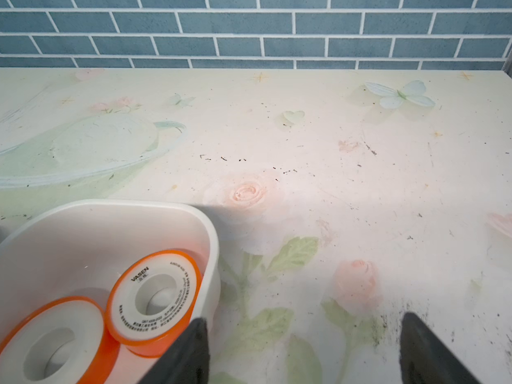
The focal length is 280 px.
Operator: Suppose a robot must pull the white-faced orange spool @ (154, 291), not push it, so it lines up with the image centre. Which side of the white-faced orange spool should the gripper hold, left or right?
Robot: Right.
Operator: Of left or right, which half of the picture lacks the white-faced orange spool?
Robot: Right.
